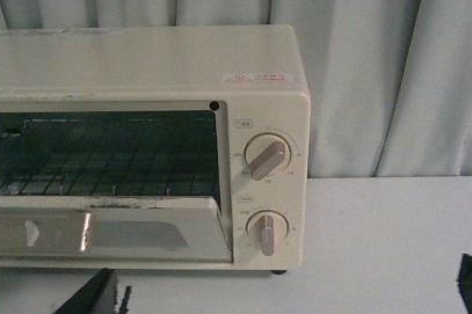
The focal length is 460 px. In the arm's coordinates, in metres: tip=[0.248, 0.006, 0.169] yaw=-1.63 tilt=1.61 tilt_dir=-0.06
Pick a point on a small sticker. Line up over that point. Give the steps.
Small sticker: pixel (256, 78)
Where the gripper would land: below the picture
Gap right in the picture ≈ 0.010 m
Gap up in the picture ≈ 0.260 m
Picture right, in the arm's axes = (cos(yaw), sin(yaw)) = (cos(-1.63), sin(-1.63)) = (-0.059, -0.998)
Picture up, in the arm's axes = (-sin(yaw), cos(yaw)) = (0.998, -0.059)
Move = gap right × picture right + gap up × picture up = 0.010 × (-0.059, -0.998) + 0.260 × (0.998, -0.059) = (0.259, -0.025) m
New position = tip + move = (0.248, 0.006) + (0.259, -0.025) = (0.507, -0.019) m
Length of the move = √(0.259² + (-0.025)²) = 0.260 m
Lined up to begin with (within 0.02 m)? 0.260 ≥ 0.02, so no
